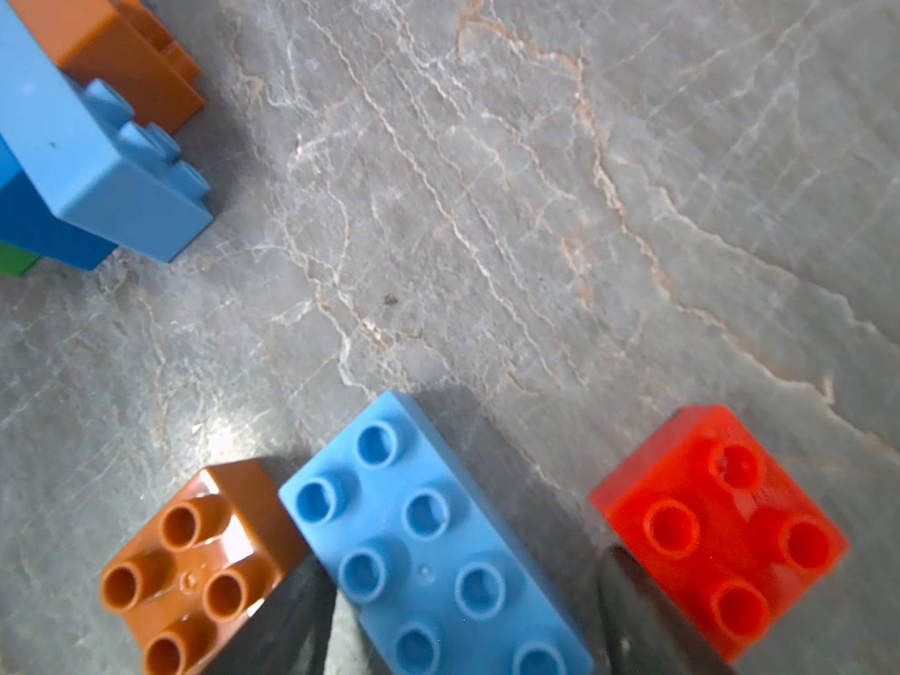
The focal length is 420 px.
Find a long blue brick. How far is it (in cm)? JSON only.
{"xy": [106, 171], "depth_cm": 9.4}
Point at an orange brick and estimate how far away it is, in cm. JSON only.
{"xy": [193, 575], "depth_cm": 9.0}
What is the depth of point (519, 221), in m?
0.114
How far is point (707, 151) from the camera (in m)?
0.112
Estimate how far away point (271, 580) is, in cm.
8.9
